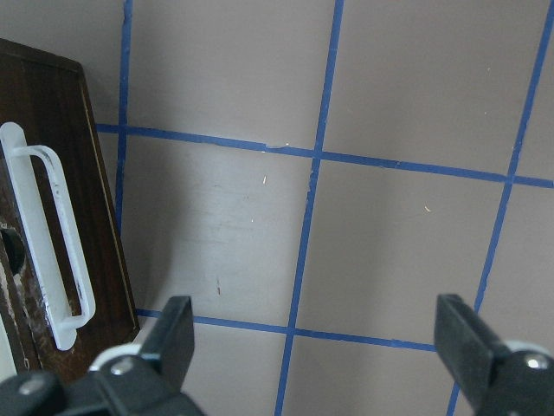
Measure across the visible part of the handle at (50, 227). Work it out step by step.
True size ≈ 16.7 cm
Opposite edges: (29, 145), (76, 329)
Size in the image = √((76 − 29)² + (329 − 145)²) = 190 px
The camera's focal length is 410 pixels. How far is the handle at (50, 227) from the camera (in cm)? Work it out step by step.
Distance from the camera = focal length × true size ÷ size in the image = 410 × 16.7 ÷ 190 = 36.0 cm
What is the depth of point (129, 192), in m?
0.502
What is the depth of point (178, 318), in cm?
12.6
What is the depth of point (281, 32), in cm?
46.1
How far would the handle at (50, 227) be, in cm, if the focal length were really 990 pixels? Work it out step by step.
Distance from the camera = focal length × true size ÷ size in the image = 990 × 16.7 ÷ 190 = 87.0 cm
